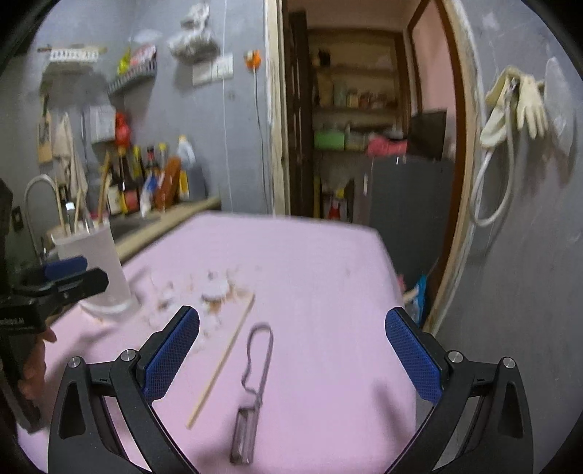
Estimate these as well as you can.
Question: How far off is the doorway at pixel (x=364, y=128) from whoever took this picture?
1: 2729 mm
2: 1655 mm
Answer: 2

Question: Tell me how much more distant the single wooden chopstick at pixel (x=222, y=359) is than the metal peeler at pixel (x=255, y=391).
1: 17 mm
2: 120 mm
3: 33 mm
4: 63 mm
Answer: 3

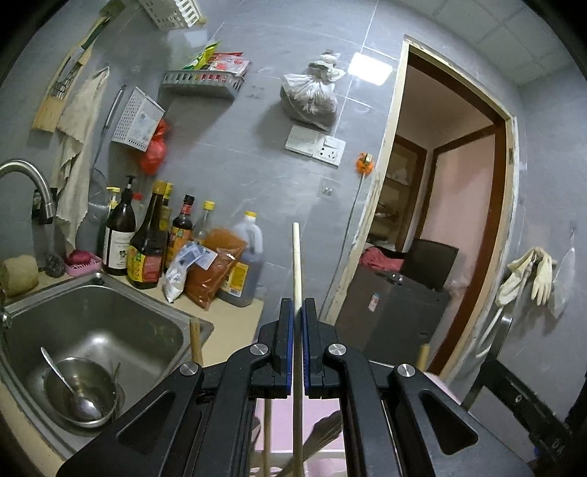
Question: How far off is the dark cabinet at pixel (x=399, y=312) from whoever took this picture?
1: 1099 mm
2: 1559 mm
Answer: 1

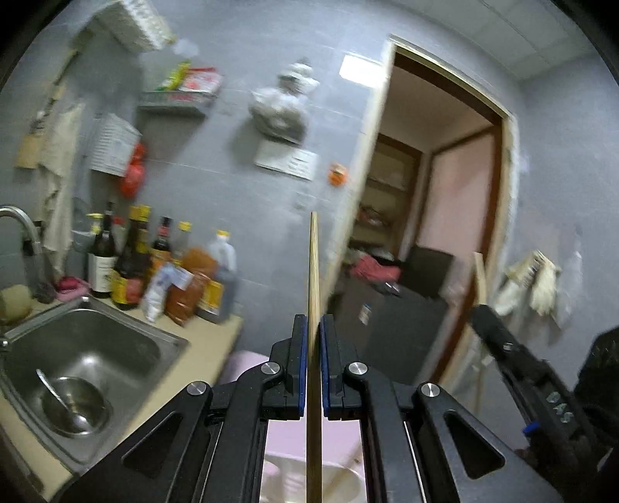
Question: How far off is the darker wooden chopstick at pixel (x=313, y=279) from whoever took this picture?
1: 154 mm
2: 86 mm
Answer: 1

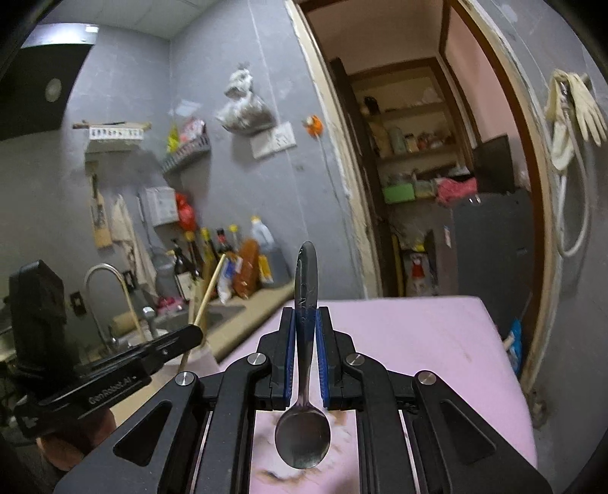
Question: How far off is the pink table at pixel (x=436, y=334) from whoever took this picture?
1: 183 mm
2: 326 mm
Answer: 2

